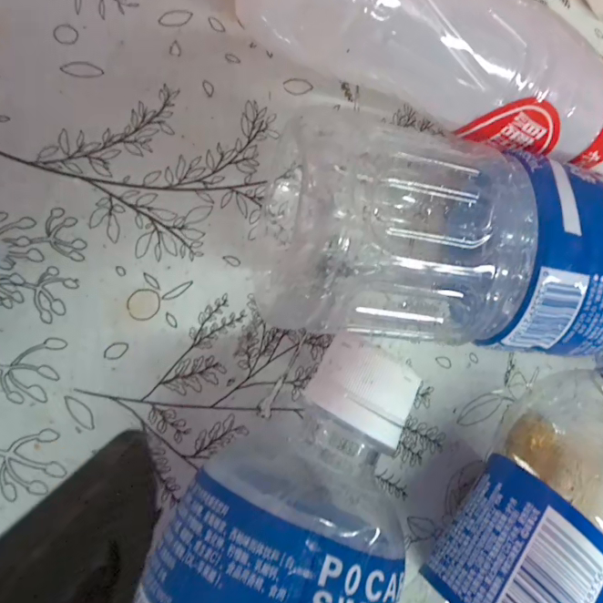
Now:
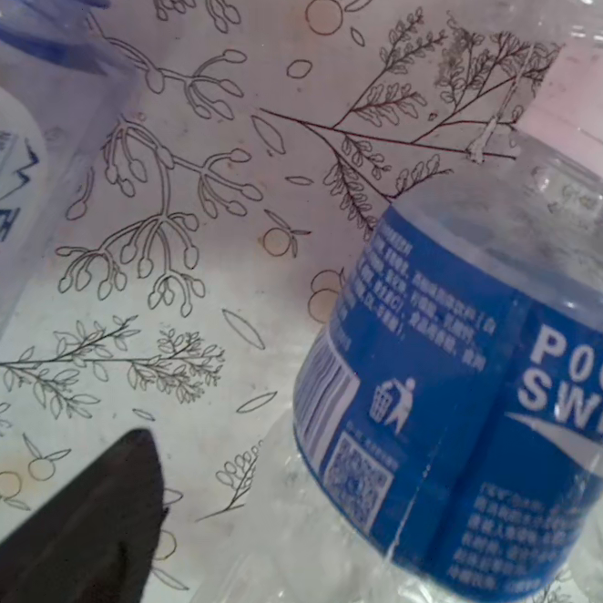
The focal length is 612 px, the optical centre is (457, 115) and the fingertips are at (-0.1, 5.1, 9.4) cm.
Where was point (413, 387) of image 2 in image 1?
out of view
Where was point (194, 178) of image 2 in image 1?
out of view
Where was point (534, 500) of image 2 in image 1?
out of view
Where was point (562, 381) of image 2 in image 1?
[339, 596]
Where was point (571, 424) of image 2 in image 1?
out of view
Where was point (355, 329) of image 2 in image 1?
[176, 587]
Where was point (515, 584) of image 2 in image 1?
out of view
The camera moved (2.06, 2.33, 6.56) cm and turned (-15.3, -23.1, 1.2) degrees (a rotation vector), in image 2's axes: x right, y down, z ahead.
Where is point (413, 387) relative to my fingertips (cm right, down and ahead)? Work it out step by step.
Match in image 1: out of view, so can't triangulate
Depth by eye ~ 10.4 cm
Right of the camera ~ -0.7 cm
Down from the camera ~ 4.3 cm
Offset = (right, down, depth) - fingertips = (-0.7, 4.3, 10.4) - (-0.1, 5.1, 9.4) = (-0.6, -0.8, 1.0) cm
Would closing now pinch that exact spot? maybe
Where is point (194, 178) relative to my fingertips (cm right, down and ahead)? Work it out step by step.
Match in image 1: out of view, so can't triangulate
Depth by eye ~ 15.3 cm
Right of the camera = (x - centre x) * depth / focal length = (194 - 457) * 15.3 / 612 = -6.6 cm
Down from the camera = (y - centre y) * depth / focal length = (178 - 115) * 15.3 / 612 = 1.6 cm
Offset = (right, down, depth) - fingertips = (-6.6, 1.6, 15.3) - (-0.1, 5.1, 9.4) = (-6.5, -3.5, 5.9) cm
Would closing now pinch that exact spot? no
